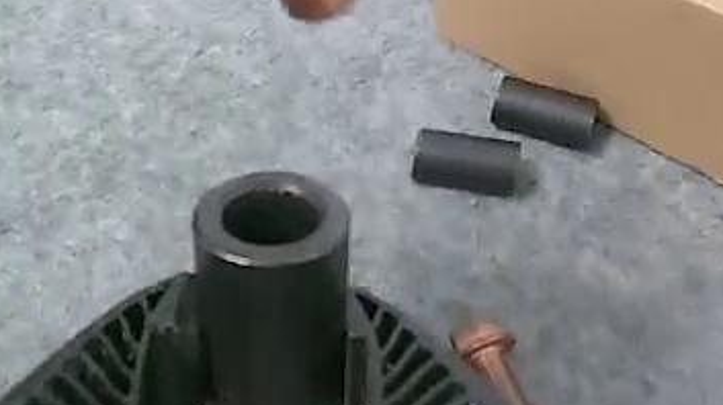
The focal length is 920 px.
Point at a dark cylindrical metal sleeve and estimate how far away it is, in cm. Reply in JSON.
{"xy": [271, 228], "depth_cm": 12.4}
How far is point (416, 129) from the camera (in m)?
0.33
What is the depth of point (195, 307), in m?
0.12
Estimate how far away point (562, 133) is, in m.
0.32
